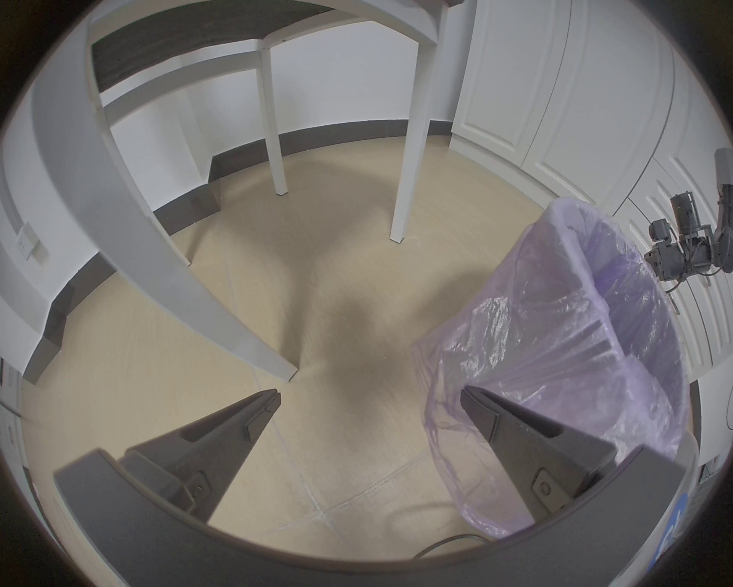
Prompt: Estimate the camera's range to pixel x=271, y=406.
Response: The camera is 0.084 meters from pixel x=271, y=406.

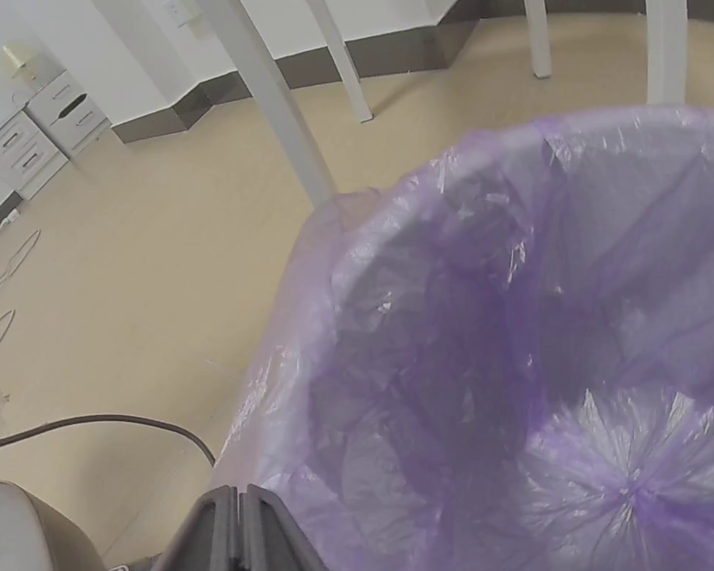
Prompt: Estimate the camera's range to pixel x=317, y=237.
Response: The camera is 0.140 meters from pixel x=317, y=237.

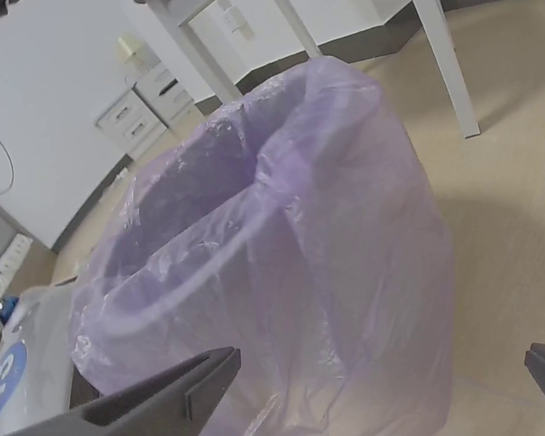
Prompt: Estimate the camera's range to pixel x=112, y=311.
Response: The camera is 0.142 meters from pixel x=112, y=311.

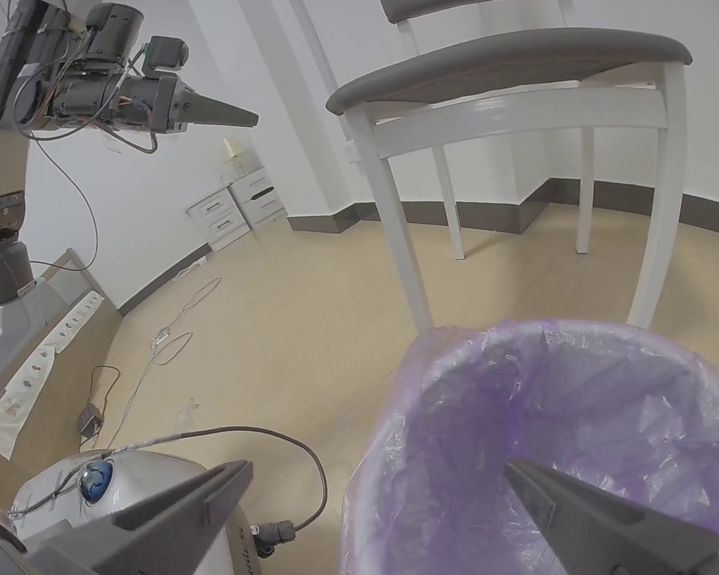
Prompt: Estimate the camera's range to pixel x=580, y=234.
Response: The camera is 0.557 meters from pixel x=580, y=234.

